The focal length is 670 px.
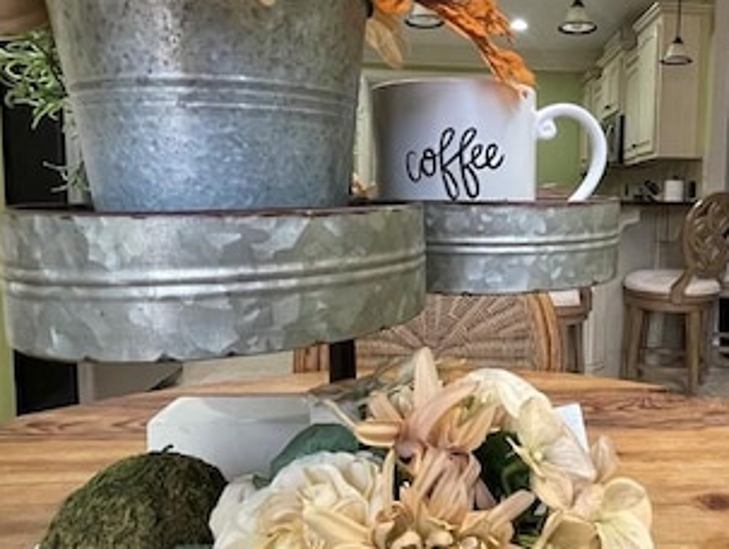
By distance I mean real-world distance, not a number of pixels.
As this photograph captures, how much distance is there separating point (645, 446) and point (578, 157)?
6.09 m

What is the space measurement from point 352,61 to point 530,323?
1057mm

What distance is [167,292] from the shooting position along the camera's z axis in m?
0.29

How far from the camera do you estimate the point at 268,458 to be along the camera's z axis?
1.34 feet

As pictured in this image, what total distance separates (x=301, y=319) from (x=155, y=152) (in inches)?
4.3

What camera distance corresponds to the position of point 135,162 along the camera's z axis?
1.13 feet

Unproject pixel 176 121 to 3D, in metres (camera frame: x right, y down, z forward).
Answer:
(-0.08, -0.07, 0.33)

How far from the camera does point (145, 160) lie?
34 centimetres

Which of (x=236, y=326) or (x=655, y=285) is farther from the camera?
(x=655, y=285)

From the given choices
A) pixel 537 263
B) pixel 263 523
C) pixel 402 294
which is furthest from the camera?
pixel 537 263

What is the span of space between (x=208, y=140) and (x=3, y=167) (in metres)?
2.64

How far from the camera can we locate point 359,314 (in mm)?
310

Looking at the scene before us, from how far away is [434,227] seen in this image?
410mm

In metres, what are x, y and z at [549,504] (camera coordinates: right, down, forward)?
(0.07, 0.09, 0.25)

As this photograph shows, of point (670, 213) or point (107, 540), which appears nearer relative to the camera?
point (107, 540)

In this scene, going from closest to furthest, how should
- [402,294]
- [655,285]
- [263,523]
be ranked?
[263,523] → [402,294] → [655,285]

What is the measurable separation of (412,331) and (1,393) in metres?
1.90

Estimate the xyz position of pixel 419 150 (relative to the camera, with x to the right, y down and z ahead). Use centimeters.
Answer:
(4, -8, 46)

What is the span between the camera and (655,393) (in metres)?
0.98

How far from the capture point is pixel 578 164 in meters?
6.45

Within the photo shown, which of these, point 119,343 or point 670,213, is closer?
point 119,343

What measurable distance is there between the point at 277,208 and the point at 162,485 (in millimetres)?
138

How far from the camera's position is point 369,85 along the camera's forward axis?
0.49 meters
